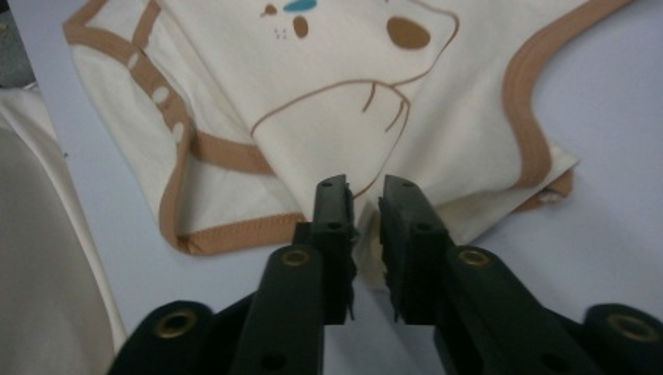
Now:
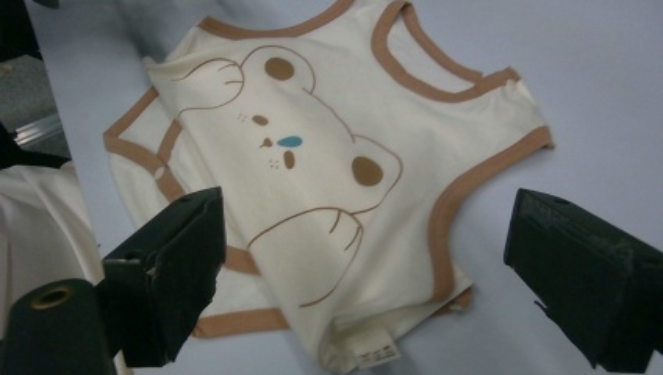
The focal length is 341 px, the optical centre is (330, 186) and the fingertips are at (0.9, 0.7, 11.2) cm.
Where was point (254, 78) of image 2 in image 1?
out of view
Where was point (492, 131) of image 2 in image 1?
out of view
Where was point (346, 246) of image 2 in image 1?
[387, 125]
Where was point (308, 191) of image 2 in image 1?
[329, 62]
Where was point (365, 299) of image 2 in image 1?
[421, 187]
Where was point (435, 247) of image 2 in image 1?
[516, 117]
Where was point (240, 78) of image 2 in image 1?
out of view
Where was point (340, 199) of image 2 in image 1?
[373, 68]
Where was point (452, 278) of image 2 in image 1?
[547, 154]
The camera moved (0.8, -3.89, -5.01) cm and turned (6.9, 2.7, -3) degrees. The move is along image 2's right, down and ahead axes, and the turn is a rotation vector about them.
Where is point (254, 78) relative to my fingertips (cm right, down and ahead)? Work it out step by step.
Same point in image 1: out of view, so can't triangulate
Estimated depth ≈ 25.3 cm
Right of the camera = (x - centre x) * depth / focal length = (254 - 330) * 25.3 / 341 = -5.6 cm
Down from the camera = (y - centre y) * depth / focal length = (78 - 186) * 25.3 / 341 = -8.0 cm
From the fingertips = (right, down, depth) - fingertips = (-5.6, -8.0, 25.3) - (0.9, 0.7, 11.2) = (-6.5, -8.7, 14.1) cm
Would closing now pinch that exact spot? no
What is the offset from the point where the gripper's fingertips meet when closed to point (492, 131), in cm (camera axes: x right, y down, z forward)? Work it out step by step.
Same point in image 1: out of view, so can't triangulate
Estimated depth ≈ 22.5 cm
Right of the camera = (x - centre x) * depth / focal length = (492 - 330) * 22.5 / 341 = 10.7 cm
Down from the camera = (y - centre y) * depth / focal length = (131 - 186) * 22.5 / 341 = -3.6 cm
From the fingertips = (right, down, depth) - fingertips = (10.7, -3.6, 22.5) - (0.9, 0.7, 11.2) = (9.8, -4.3, 11.3) cm
Would closing now pinch that exact spot? no
